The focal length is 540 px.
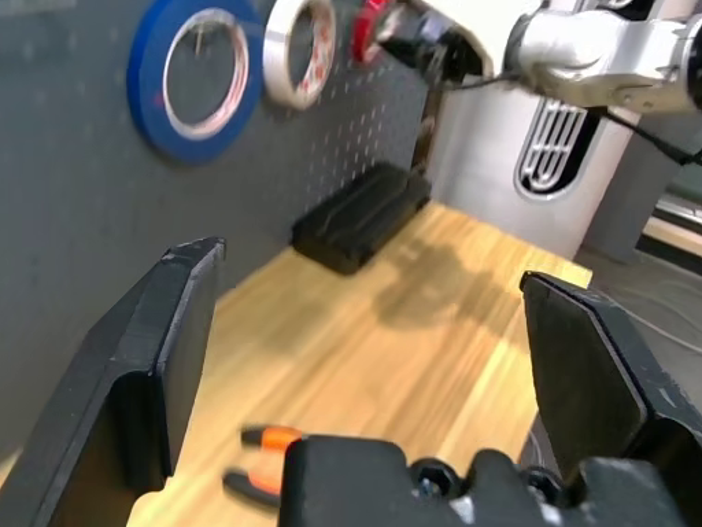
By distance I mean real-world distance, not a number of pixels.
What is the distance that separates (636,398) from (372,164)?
1.937 ft

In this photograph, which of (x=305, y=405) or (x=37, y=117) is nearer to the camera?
(x=37, y=117)

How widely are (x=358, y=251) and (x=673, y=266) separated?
4.894 feet

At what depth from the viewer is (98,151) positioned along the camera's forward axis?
12.32 inches

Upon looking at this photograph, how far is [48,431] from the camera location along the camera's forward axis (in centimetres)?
7.0

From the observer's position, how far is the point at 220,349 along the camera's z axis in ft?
1.535

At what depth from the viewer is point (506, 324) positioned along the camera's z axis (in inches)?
20.39

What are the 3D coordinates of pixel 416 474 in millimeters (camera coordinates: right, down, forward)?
(8, 25, 65)

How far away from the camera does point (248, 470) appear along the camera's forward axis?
0.380 metres

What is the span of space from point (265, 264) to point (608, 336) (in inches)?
18.08

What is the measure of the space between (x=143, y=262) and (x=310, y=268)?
0.703 ft

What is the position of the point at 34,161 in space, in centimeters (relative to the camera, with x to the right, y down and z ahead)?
(-16.8, -5.4, 28.1)

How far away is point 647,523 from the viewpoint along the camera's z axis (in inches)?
2.51

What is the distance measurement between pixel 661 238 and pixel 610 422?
1.914 m

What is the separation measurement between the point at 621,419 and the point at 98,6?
30.8 centimetres

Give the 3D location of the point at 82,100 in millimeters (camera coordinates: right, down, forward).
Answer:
(-148, -90, 292)

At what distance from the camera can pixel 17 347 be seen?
0.314 metres

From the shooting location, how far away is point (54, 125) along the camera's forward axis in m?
0.283

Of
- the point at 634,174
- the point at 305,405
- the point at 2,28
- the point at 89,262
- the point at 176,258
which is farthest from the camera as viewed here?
the point at 634,174

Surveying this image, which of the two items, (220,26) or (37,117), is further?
(220,26)

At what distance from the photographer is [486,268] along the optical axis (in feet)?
1.930

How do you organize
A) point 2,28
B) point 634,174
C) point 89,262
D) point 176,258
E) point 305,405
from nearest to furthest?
point 176,258, point 2,28, point 89,262, point 305,405, point 634,174

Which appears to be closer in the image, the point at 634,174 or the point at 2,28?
the point at 2,28
